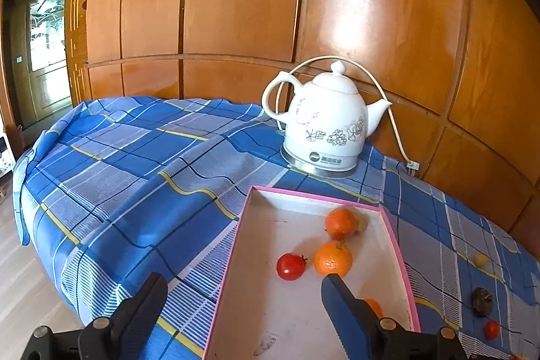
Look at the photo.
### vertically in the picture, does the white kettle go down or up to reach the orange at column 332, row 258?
down

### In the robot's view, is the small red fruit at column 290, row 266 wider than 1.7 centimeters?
yep

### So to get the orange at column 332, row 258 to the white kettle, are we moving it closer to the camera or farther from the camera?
farther

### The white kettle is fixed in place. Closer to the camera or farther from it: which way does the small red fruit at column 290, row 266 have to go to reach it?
farther

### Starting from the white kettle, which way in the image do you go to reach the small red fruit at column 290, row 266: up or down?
down

